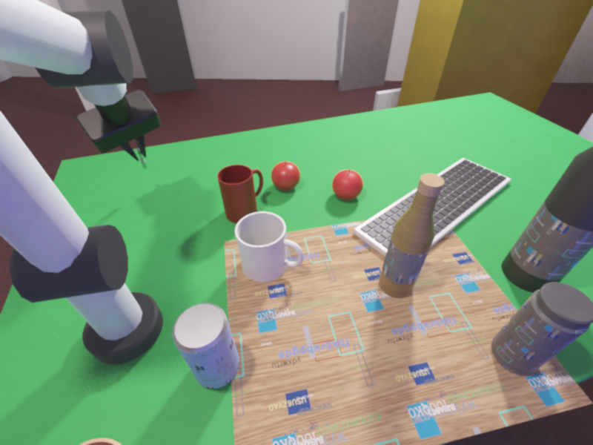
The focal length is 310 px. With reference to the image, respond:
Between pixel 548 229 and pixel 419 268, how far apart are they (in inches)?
7.99

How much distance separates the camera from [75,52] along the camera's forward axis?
34.5 cm

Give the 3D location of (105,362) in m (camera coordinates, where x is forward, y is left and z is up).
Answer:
(0.460, 0.281, -0.206)

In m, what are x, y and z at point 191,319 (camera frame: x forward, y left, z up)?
(0.386, 0.130, -0.120)

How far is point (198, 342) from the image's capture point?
1.197ft

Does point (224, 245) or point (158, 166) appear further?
point (158, 166)

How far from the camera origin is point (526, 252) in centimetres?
52.7

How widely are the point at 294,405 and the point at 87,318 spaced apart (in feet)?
0.99

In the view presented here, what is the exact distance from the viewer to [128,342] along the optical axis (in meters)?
0.46

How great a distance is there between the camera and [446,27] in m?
1.26

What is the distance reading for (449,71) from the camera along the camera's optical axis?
1346mm

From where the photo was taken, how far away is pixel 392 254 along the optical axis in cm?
49.4

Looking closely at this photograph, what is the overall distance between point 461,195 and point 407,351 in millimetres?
421

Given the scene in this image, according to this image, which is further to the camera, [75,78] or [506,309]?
[506,309]

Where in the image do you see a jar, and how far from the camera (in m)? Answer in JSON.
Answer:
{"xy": [542, 327], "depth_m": 0.381}

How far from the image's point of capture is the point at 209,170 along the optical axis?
0.84m

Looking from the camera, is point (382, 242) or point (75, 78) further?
point (382, 242)

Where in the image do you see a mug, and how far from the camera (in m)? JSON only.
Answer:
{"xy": [240, 193], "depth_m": 0.634}

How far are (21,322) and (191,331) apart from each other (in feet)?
1.19

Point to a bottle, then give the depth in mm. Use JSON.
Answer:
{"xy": [411, 239], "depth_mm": 452}
